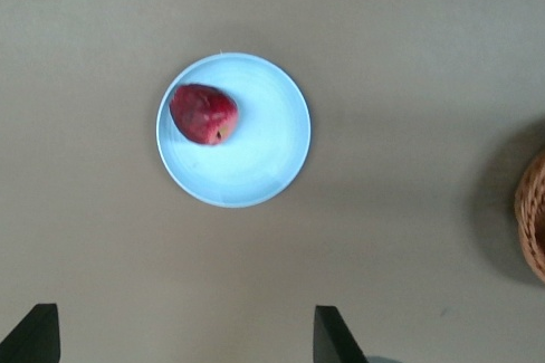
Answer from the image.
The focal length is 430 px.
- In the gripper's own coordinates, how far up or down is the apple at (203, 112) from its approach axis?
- 4 in up
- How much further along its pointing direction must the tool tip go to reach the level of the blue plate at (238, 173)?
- 17 in
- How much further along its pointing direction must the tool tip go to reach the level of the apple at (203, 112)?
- 14 in
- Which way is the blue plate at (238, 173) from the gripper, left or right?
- right
